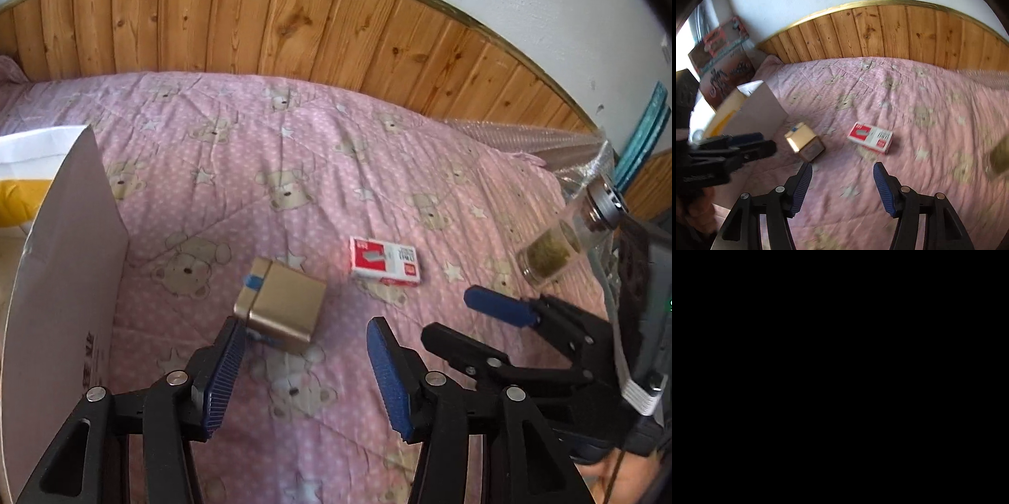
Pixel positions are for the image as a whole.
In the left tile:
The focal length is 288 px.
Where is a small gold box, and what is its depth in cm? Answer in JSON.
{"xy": [282, 307], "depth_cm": 17.6}
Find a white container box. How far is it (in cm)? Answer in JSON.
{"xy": [60, 266], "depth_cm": 10.6}
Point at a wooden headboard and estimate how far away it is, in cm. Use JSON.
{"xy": [260, 24], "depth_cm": 34.4}
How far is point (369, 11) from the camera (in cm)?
32.2
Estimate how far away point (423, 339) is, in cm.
15.1
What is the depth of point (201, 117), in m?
0.331
